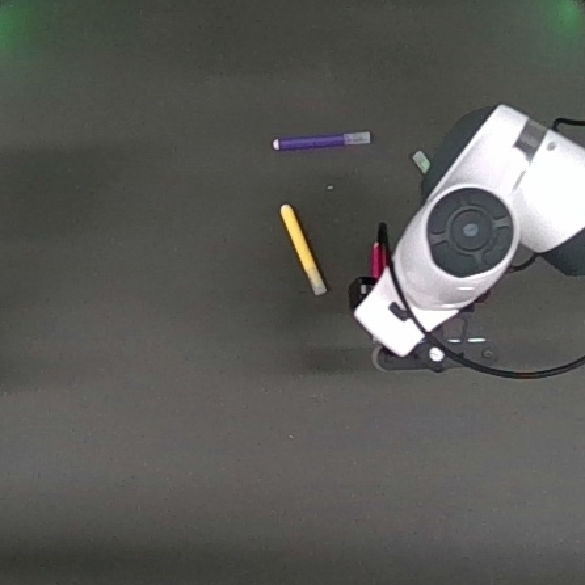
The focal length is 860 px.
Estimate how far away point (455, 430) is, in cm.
103.6
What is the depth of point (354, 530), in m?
1.002
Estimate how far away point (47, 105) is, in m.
1.220
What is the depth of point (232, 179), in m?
1.166
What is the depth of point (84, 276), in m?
1.126
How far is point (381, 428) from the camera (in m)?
1.040
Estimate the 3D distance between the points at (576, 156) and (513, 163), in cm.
5.7
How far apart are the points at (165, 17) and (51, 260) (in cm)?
39.9
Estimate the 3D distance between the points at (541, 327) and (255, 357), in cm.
36.1
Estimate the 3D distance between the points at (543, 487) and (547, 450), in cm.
4.4
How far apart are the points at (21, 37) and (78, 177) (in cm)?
25.4
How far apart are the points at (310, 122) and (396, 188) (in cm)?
15.4
